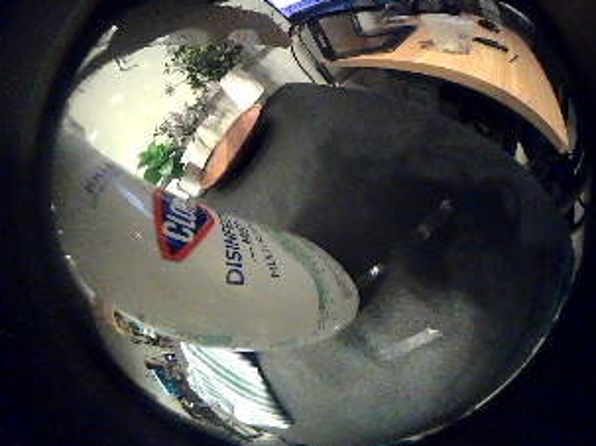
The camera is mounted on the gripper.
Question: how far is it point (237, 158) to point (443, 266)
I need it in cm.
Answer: About 33.8 cm.

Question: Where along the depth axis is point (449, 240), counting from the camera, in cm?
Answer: About 7.3 cm.

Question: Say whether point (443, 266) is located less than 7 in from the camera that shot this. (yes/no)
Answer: Yes.

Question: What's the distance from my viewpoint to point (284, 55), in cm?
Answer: About 33.7 cm.

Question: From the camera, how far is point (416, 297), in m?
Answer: About 0.082 m.

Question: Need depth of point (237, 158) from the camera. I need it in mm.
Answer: About 269 mm.

